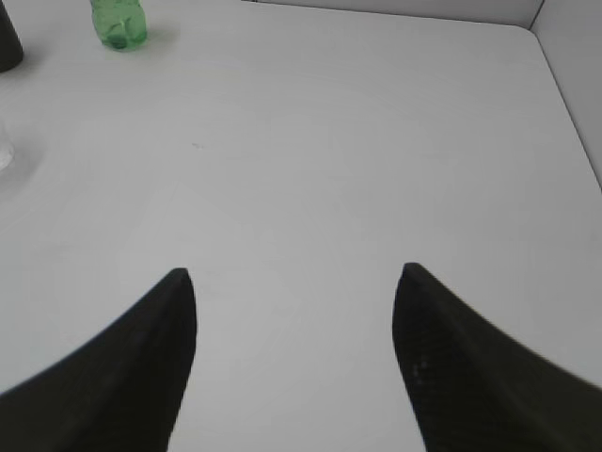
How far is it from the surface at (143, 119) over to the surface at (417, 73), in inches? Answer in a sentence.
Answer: Between the surface at (143, 119) and the surface at (417, 73), the distance is 12.8 inches.
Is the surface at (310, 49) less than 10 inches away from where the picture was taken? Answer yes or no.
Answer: no
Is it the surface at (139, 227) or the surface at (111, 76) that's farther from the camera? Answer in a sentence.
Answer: Out of the surface at (139, 227) and the surface at (111, 76), the one further from the camera is the surface at (111, 76).
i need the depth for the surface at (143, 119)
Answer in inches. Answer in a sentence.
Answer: The estimated depth of the surface at (143, 119) from the camera is 19.4 inches.
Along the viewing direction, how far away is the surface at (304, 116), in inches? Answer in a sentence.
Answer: The photo places the surface at (304, 116) at a depth of 20.0 inches.
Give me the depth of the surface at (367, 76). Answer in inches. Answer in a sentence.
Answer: Seen from the camera, the surface at (367, 76) lies at a depth of 21.9 inches.
